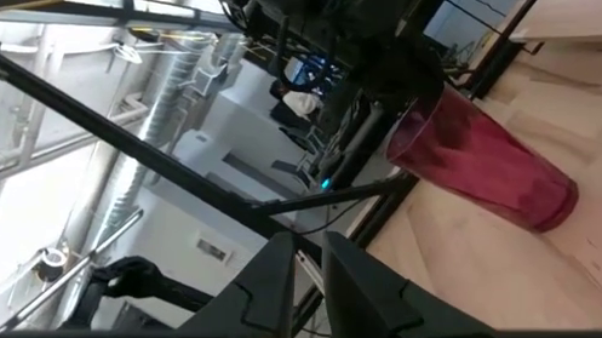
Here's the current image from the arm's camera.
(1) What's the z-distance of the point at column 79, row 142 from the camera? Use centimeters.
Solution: approx. 355.9 cm
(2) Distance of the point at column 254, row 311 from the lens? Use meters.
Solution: approx. 0.063 m
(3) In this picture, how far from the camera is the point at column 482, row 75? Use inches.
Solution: approx. 27.5 in
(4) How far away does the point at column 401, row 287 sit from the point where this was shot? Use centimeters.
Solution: approx. 7.5 cm
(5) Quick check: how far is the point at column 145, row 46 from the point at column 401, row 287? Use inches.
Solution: approx. 152.5 in
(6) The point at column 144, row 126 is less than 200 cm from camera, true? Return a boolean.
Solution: false
